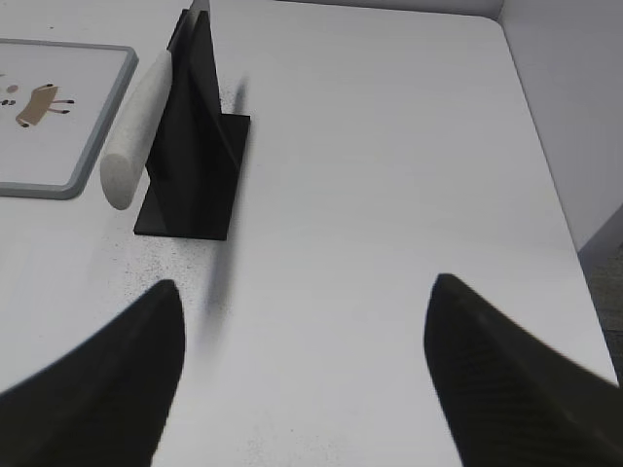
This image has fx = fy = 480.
> Is the handle @ <137, 127> at a shallower depth than the point at <594, 318>?
Yes.
> From the camera, how far is the point at <308, 207>?
43.2 cm.
> Relative to the camera, is the point at <451, 418> nearer than the point at <396, 309>?
Yes.
> how far away is the point at <27, 58> from the camera in this shot
53.4 cm.
> Depth to the point at <187, 201>, please.
38.7 cm.
> Quick check: how far is the handle @ <137, 127> from the point at <594, 318>?
36.4 cm.
